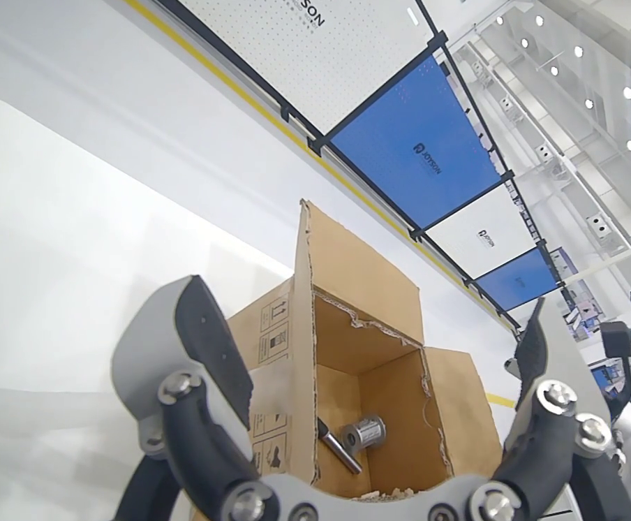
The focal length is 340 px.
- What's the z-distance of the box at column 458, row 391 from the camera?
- Looking through the camera, the box at column 458, row 391 is about 521 millimetres away.
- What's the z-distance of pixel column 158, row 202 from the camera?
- Looking through the camera, pixel column 158, row 202 is about 532 millimetres away.
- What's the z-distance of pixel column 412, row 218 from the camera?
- Looking through the camera, pixel column 412, row 218 is about 3153 millimetres away.
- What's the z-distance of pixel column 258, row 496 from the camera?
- Looking through the camera, pixel column 258, row 496 is about 62 millimetres away.
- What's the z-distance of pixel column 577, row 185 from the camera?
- Looking through the camera, pixel column 577, row 185 is about 5574 millimetres away.
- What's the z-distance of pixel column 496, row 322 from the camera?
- Looking through the camera, pixel column 496, row 322 is about 4363 millimetres away.
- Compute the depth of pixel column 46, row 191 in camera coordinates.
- Relative to the camera, pixel column 46, row 191 sits at a depth of 424 millimetres.
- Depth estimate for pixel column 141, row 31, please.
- Pixel column 141, row 31 has a depth from the camera of 1797 millimetres.
